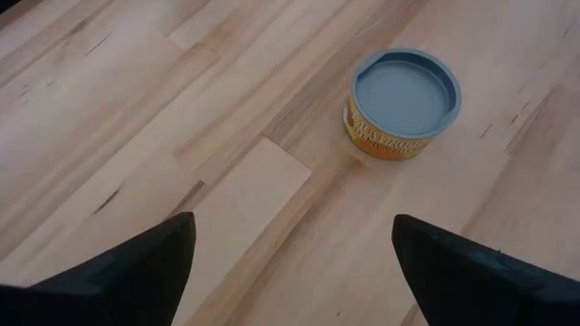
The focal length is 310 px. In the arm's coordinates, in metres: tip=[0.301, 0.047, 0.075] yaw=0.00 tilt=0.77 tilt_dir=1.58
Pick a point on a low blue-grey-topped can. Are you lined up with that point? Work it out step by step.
Low blue-grey-topped can: at (405, 103)
Where the gripper would land if lowered vertically: (291, 267)
Gap right in the image ~ 0.071 m
Gap up in the image ~ 0.093 m
Image right, in the arm's axes = (cos(yaw), sin(yaw)) = (cos(0.00), sin(0.00)) = (1.000, 0.000)
Image up, in the arm's axes = (-sin(yaw), cos(yaw)) = (0.000, 1.000)
Move = gap right * image right + gap up * image up = 0.071 * (1.000, 0.000) + 0.093 * (0.000, 1.000) = (0.071, 0.093) m
New position = tip + move = (0.301, 0.047) + (0.071, 0.093) = (0.372, 0.140) m
Distance to move = sqrt(0.071**2 + 0.093**2) = 0.117 m
Lined up (within 0.02 m)? 0.117 >= 0.02, so no
